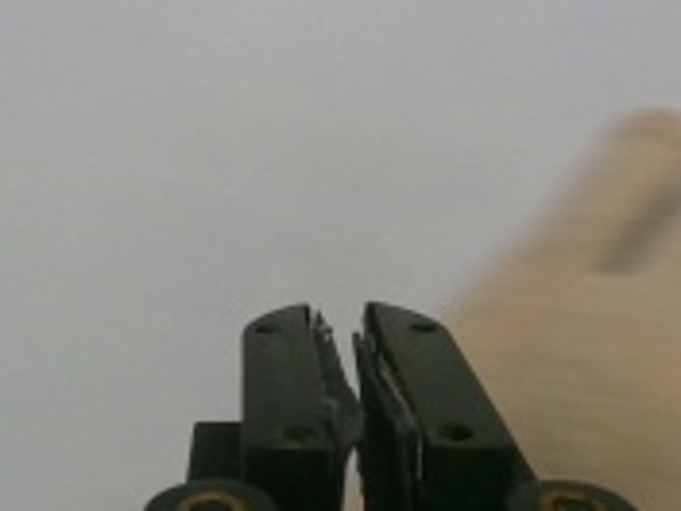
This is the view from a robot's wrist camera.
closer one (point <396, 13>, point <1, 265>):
Point <1, 265>
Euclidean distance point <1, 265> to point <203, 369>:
6.1 centimeters
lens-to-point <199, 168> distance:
21.6 centimeters
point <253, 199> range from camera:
20.8 centimeters
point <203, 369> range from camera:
17.9 centimeters
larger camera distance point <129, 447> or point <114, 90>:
Point <114, 90>
